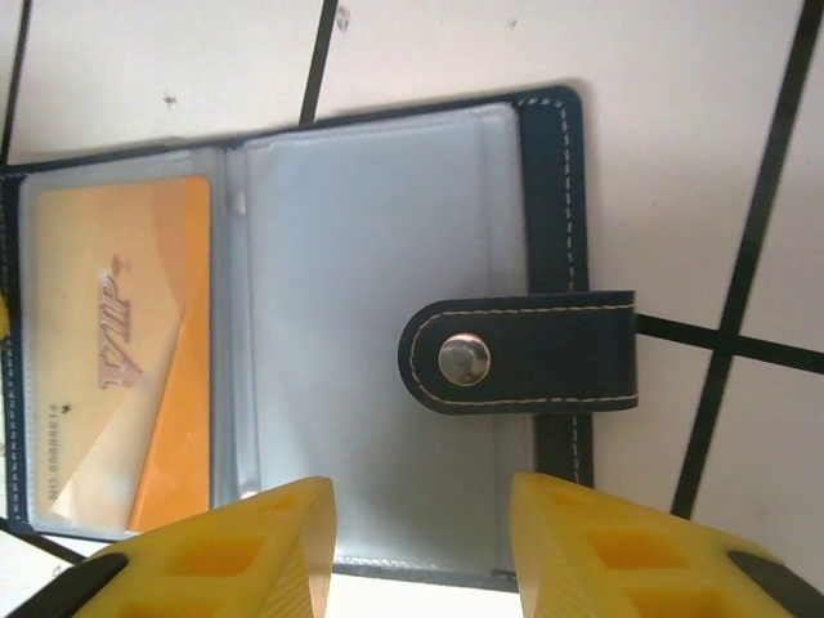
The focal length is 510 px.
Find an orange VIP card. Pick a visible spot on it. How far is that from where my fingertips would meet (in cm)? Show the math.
Where the fingertips would meet: at (422, 502), depth ~ 9.3 cm
Orange VIP card: at (116, 271), depth ~ 12.8 cm
Ahead = object depth - fingertip depth = 12.8 - 9.3 = 3.5 cm
Right of the fingertips ~ -7.7 cm
Down from the fingertips ~ -4.5 cm
Distance = sqrt(ahead**2 + right**2 + down**2) = sqrt(3.5**2 + (-7.7)**2 + (-4.5)**2) = 9.6 cm
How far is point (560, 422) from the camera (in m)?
0.104
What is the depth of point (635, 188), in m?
0.102
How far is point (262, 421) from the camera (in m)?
0.117
